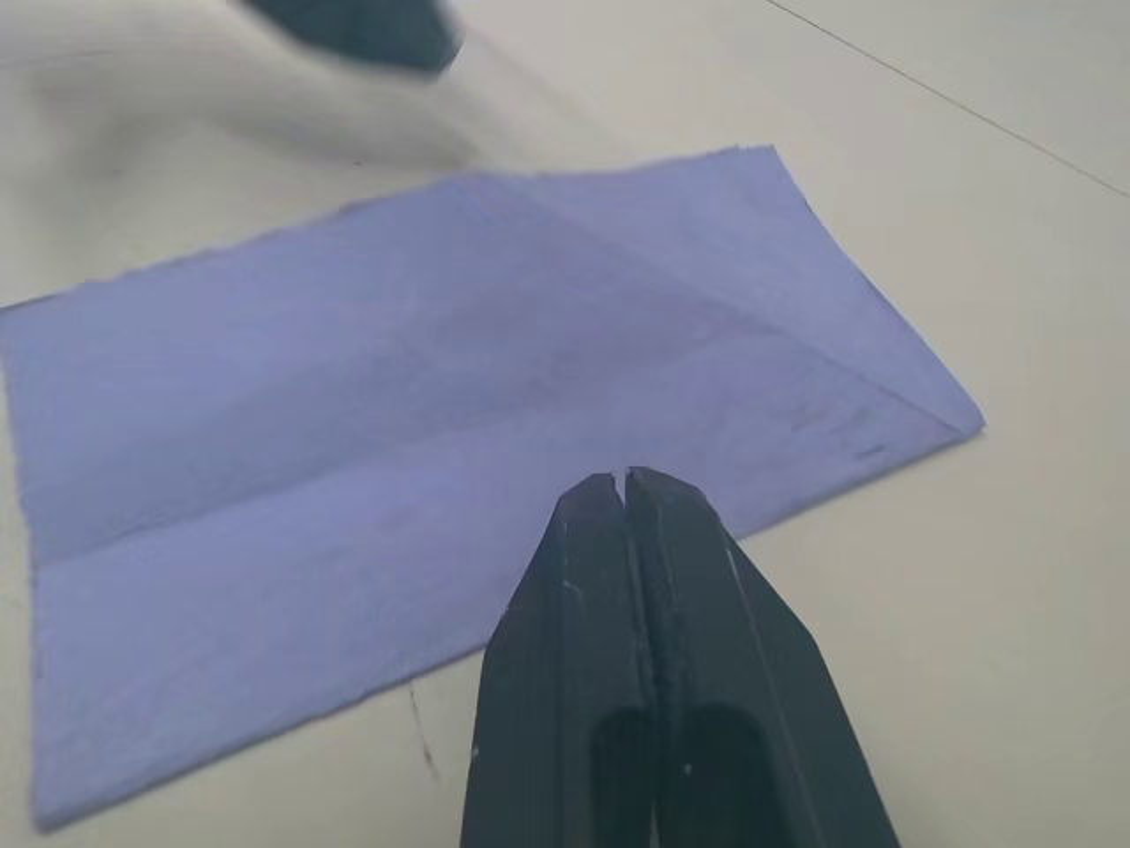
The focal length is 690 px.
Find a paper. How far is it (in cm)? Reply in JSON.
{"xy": [301, 442], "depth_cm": 11.5}
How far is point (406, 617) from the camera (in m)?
0.095
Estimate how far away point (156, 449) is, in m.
0.114
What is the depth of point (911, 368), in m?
0.140
